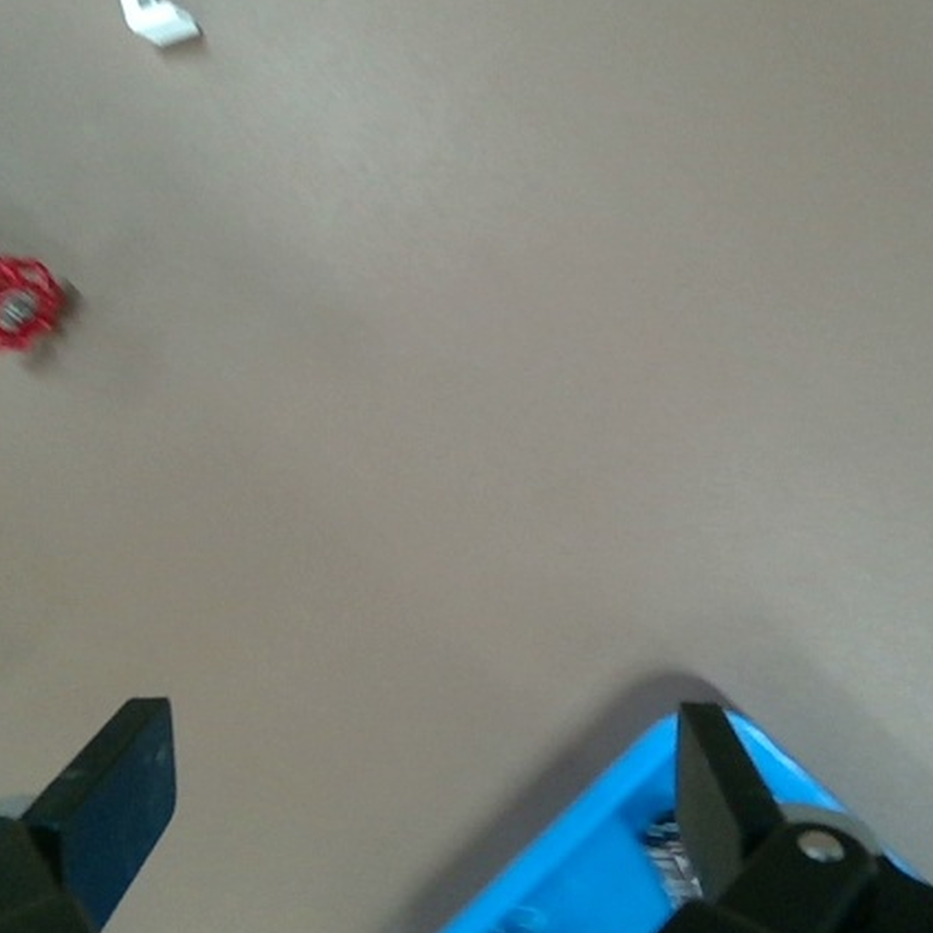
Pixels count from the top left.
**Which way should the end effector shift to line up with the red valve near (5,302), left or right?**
left

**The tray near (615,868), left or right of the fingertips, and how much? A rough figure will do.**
right 8 centimeters

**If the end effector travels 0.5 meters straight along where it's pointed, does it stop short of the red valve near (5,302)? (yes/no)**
no

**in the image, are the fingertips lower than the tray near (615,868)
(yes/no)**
no

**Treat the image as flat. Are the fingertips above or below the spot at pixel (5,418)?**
below

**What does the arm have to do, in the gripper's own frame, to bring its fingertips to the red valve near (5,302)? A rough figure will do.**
left 22 centimeters, then up 10 centimeters, then forward 26 centimeters

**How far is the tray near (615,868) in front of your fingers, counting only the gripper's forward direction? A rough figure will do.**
about 27 centimeters

